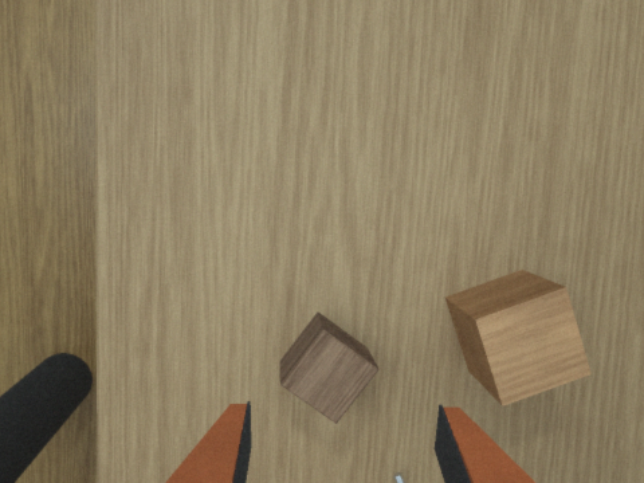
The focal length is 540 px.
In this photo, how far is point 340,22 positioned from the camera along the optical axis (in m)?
0.26

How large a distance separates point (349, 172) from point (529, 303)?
0.10m

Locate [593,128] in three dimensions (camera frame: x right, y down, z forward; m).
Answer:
(0.134, -0.056, 0.272)

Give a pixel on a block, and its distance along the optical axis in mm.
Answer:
(326, 368), 243 mm

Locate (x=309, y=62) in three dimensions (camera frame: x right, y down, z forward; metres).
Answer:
(-0.006, -0.085, 0.256)

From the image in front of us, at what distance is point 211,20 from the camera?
250mm

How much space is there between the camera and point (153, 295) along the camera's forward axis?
264 mm

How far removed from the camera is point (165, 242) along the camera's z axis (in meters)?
0.26

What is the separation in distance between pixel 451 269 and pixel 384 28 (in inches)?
4.78

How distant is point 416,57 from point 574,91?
81 mm

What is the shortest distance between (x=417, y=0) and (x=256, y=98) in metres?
0.09

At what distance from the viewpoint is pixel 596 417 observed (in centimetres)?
29.3

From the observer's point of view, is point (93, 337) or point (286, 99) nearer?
point (286, 99)

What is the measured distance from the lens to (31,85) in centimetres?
80.5

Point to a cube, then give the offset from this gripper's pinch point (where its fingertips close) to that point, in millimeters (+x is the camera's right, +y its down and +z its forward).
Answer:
[518, 336], offset (80, -7, 96)

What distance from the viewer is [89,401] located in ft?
2.87

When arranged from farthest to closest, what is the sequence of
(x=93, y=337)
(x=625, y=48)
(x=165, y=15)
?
1. (x=93, y=337)
2. (x=625, y=48)
3. (x=165, y=15)

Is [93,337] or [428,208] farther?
[93,337]

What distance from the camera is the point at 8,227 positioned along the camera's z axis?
2.717ft
